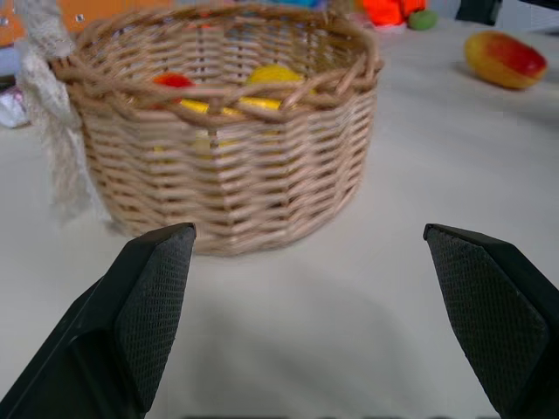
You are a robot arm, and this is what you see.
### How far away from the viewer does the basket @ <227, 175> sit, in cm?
approximately 16.7 centimetres

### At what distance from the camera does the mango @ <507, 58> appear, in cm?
approximately 40.0 centimetres

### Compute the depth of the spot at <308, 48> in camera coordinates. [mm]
approximately 275 millimetres

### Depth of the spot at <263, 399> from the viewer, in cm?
approximately 13.9 centimetres

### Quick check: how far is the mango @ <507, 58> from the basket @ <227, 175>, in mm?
approximately 410 millimetres

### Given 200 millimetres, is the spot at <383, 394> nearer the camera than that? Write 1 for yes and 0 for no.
1

